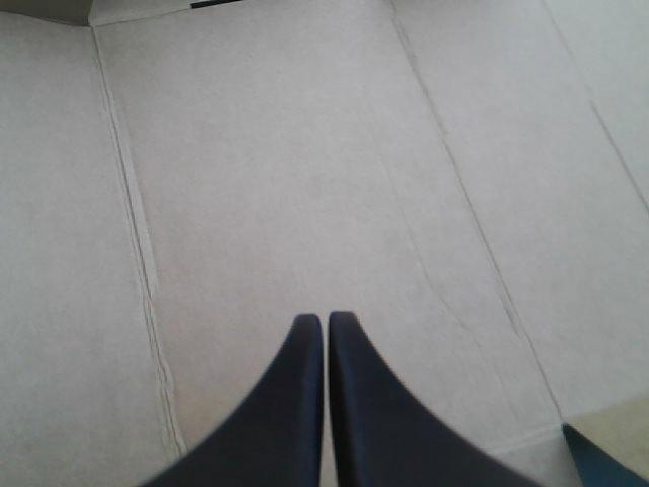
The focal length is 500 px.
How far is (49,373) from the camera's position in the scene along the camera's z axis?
0.24 m

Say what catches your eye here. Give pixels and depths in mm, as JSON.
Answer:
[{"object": "box", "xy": [305, 152], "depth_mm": 289}]

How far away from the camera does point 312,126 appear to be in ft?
0.97

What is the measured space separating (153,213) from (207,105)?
72 millimetres

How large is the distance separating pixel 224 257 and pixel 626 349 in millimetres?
218

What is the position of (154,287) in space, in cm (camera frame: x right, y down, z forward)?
(-8.4, 3.5, 25.6)

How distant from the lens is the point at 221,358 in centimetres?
24.8

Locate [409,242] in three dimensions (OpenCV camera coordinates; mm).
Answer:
(49, 13, 277)

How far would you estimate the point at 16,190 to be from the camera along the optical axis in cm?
26.5

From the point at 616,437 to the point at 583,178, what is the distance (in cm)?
14.2

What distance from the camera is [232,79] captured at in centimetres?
29.9

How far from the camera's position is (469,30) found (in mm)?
326

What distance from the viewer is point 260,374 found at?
9.76 inches

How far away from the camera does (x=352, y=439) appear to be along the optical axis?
69 millimetres

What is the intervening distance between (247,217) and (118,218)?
2.66 inches
